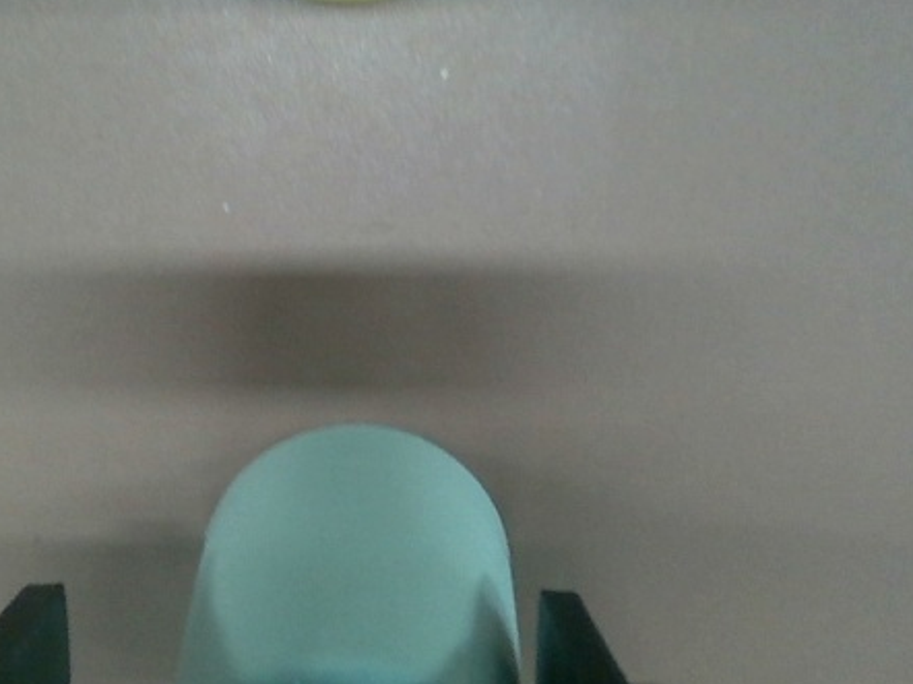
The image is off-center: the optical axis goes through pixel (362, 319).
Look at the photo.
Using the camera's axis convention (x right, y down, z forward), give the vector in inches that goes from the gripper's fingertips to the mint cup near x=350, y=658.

[0.4, -0.4, -1.9]

